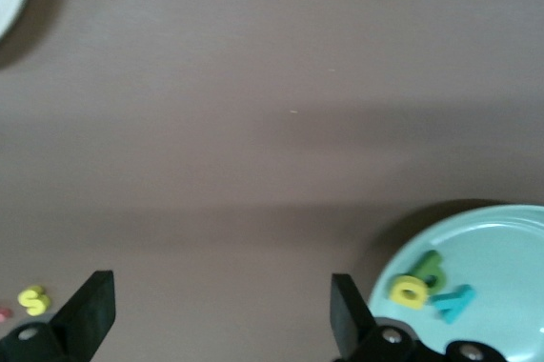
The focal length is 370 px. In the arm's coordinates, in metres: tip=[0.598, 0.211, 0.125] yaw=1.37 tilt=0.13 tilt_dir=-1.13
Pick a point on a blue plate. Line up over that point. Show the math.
Blue plate: at (496, 250)
Spot straight below the gripper: (251, 191)
Gap right in the image ≈ 0.187 m
Gap up in the image ≈ -0.042 m
Image right, in the arm's axes = (cos(yaw), sin(yaw)) = (cos(1.37), sin(1.37)) = (0.199, 0.980)
Image up, in the arm's axes = (-sin(yaw), cos(yaw)) = (-0.980, 0.199)
Move = gap right · image right + gap up · image up = 0.187 · (0.199, 0.980) + (-0.042) · (-0.980, 0.199) = (0.078, 0.175) m
New position = tip + move = (0.598, 0.211) + (0.078, 0.175) = (0.676, 0.386) m
Length of the move = √(0.078² + 0.175²) = 0.192 m
Lined up already (within 0.02 m)? 0.192 ≥ 0.02, so no
